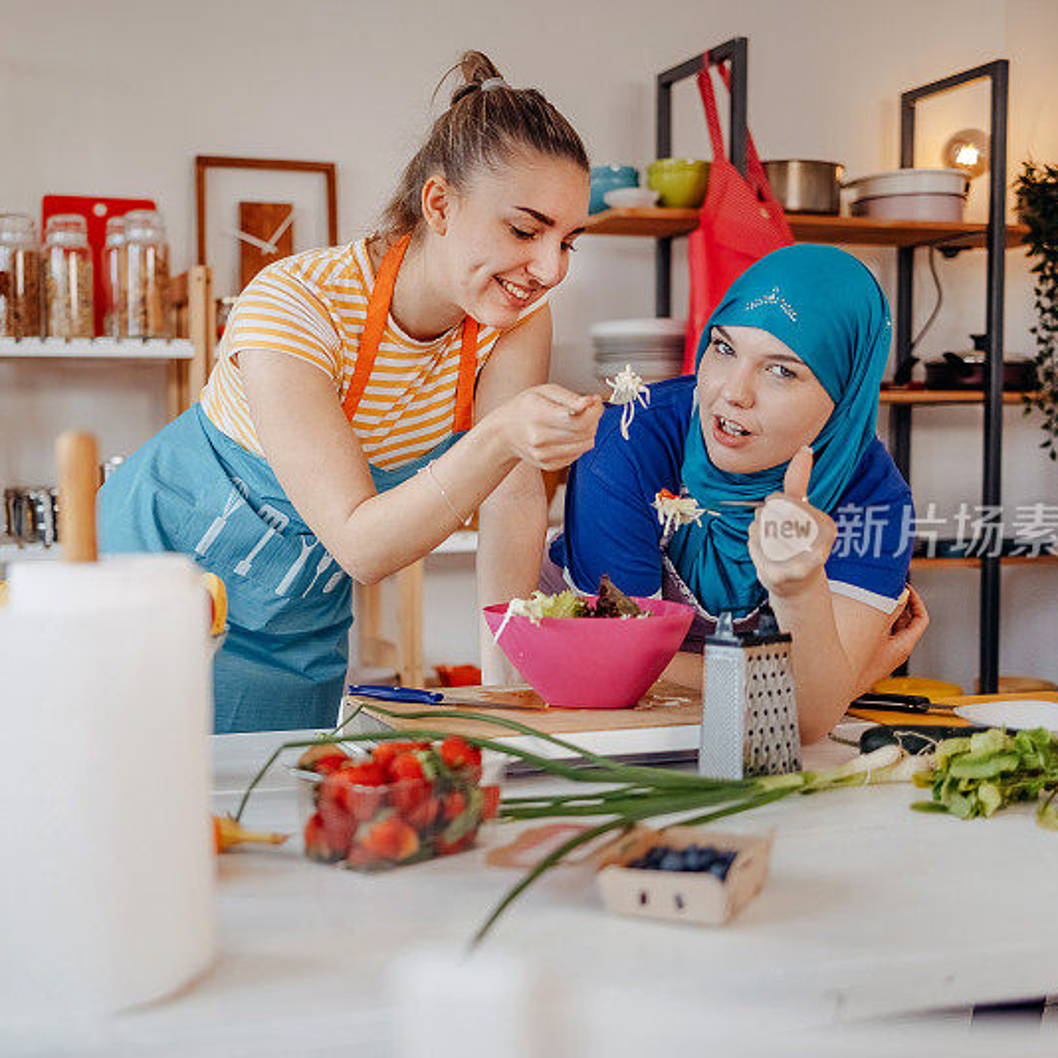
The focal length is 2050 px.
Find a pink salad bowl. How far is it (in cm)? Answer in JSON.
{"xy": [593, 652], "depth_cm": 212.6}
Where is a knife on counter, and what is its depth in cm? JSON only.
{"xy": [438, 698], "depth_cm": 218.0}
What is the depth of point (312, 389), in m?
2.316
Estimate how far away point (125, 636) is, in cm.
140.6
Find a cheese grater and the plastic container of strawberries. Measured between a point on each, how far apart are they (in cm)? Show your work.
Cheese grater: pixel (747, 702), depth ≈ 193.2 cm
Plastic container of strawberries: pixel (397, 807), depth ≈ 163.7 cm
Difference across the image ≈ 33.4 cm
Depth difference = 193.2 − 163.7 = 29.5 cm
Distance = √(difference across the image² + depth difference²) = √(33.4² + 29.5²) = 44.6 cm
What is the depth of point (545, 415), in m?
2.099
